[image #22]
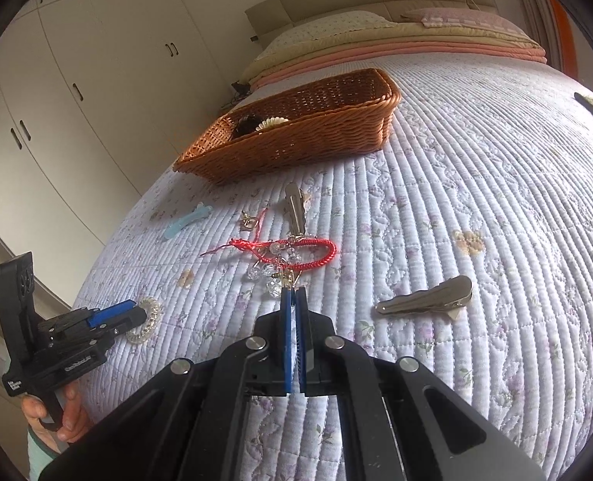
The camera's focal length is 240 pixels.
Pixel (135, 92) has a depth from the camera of 96.3 centimetres.
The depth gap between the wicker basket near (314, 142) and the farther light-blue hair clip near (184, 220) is 5.1 centimetres.
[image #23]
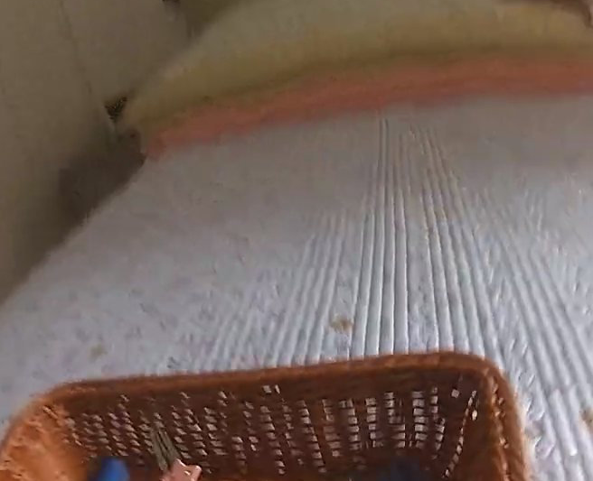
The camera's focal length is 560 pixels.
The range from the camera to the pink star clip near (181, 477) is 28.7 centimetres.
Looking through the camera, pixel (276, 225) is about 64.6 centimetres away.
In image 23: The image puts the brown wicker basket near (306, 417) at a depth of 28.7 centimetres.
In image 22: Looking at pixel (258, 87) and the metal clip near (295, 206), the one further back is pixel (258, 87).
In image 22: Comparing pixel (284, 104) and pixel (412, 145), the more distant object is pixel (284, 104).
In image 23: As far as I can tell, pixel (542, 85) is 96.2 centimetres from the camera.
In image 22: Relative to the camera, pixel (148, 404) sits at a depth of 4.8 centimetres.
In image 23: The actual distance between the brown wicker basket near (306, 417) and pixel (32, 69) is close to 176.1 centimetres.
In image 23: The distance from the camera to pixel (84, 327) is 52.6 centimetres.
